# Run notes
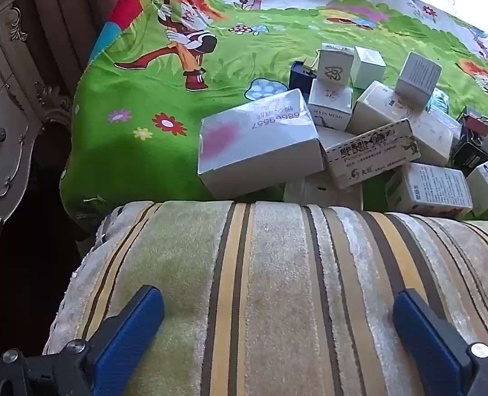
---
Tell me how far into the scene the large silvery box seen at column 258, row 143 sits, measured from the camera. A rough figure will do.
About 19 centimetres.
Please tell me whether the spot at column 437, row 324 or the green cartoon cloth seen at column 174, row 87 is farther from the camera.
The green cartoon cloth seen at column 174, row 87.
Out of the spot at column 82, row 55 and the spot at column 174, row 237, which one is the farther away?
The spot at column 82, row 55.
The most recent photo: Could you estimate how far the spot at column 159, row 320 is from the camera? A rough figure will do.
About 11 centimetres.
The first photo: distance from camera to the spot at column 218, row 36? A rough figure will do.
About 38 centimetres.
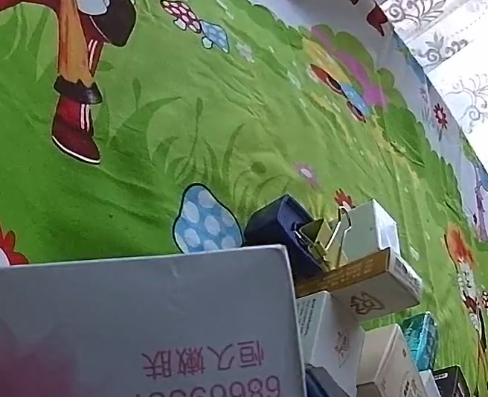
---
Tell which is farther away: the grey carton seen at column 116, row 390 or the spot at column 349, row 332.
The spot at column 349, row 332.
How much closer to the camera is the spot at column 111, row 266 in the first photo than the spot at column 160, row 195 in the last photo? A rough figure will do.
9 centimetres.
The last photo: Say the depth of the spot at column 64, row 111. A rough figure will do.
About 20 centimetres.
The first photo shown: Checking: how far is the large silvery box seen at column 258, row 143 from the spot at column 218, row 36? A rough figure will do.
About 29 centimetres.
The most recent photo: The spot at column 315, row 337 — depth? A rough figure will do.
About 20 centimetres.
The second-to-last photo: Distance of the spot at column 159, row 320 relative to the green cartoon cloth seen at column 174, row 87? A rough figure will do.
About 26 centimetres.
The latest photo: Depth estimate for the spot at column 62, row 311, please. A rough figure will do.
About 9 centimetres.
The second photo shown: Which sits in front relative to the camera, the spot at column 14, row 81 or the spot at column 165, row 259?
The spot at column 165, row 259.
